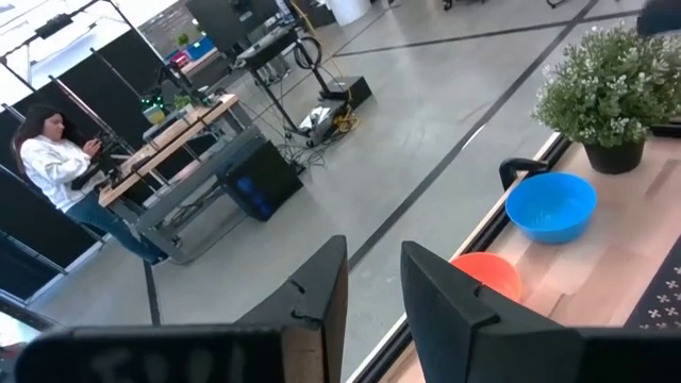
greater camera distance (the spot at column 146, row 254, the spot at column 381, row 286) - the spot at column 146, row 254
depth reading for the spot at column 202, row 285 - 8.3 ft
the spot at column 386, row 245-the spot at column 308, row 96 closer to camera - the spot at column 386, row 245
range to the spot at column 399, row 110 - 9.7 ft
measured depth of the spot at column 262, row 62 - 9.7 ft
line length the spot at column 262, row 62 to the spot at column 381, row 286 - 7.2 ft
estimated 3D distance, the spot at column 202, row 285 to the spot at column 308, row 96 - 7.9 ft
